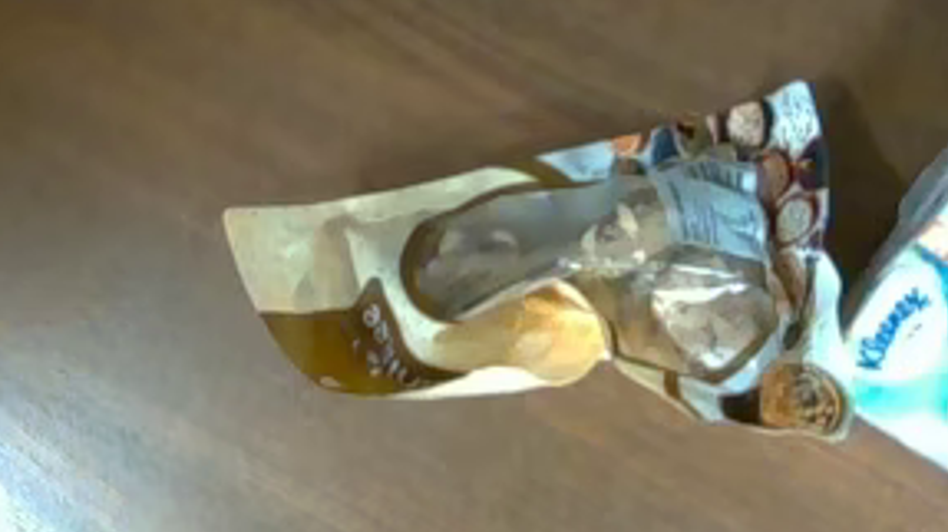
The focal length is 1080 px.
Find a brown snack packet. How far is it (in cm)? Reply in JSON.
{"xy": [625, 249], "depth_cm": 36.4}
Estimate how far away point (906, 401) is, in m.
0.33
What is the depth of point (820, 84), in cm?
40.1
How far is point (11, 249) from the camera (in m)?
0.47
